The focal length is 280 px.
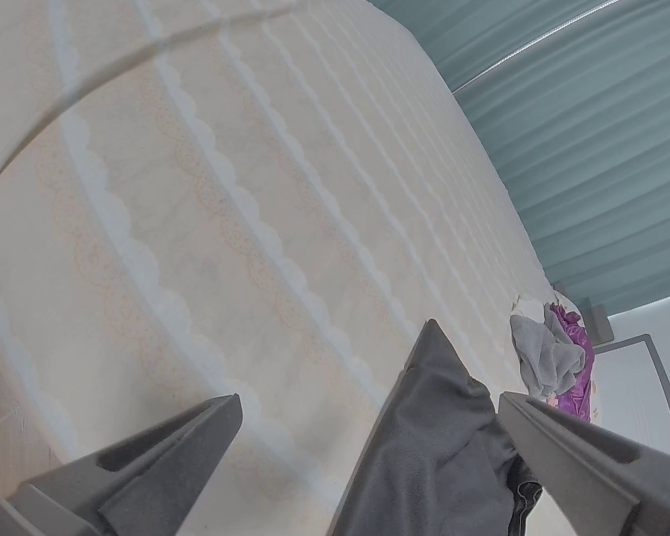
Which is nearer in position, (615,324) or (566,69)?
(566,69)

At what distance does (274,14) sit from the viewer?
0.28 m

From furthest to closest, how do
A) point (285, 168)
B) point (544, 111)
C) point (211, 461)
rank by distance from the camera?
point (544, 111)
point (285, 168)
point (211, 461)

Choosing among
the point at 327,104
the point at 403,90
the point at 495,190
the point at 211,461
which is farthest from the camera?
the point at 495,190

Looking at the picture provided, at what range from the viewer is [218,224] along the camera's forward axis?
0.16 meters

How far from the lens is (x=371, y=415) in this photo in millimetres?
186

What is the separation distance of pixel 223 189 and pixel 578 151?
1.69m

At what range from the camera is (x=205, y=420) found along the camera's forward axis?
77 mm

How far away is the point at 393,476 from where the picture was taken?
162mm

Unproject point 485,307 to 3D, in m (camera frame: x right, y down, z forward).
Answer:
(0.236, 0.065, 0.404)

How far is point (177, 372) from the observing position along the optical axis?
0.12m

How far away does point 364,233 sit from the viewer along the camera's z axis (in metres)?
0.26

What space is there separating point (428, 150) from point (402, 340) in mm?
385

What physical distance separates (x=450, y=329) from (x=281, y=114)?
28.5 centimetres

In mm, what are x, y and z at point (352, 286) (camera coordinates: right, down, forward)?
(14, 14, 222)

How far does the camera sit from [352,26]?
46.9 cm

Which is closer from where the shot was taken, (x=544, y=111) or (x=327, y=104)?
(x=327, y=104)

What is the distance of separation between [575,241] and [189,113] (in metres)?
1.84

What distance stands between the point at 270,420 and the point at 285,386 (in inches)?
0.83

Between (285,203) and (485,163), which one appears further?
(485,163)

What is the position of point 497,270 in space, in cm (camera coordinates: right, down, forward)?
(33.3, 0.7, 52.2)

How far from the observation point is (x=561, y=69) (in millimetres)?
933

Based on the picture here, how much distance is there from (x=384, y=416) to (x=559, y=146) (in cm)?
163.7
